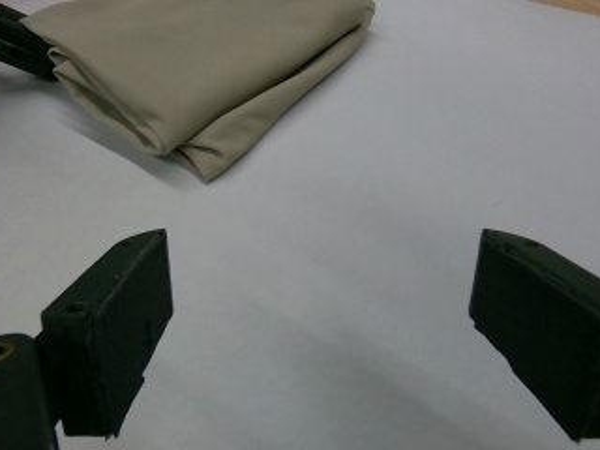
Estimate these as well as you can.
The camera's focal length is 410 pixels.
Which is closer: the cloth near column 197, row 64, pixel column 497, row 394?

Pixel column 497, row 394

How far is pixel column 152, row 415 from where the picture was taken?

12.5 cm

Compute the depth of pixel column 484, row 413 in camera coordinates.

12.8 cm

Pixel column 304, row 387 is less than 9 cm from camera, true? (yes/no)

No

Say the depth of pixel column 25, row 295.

15.0 cm

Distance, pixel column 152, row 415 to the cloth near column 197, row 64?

16.3 cm

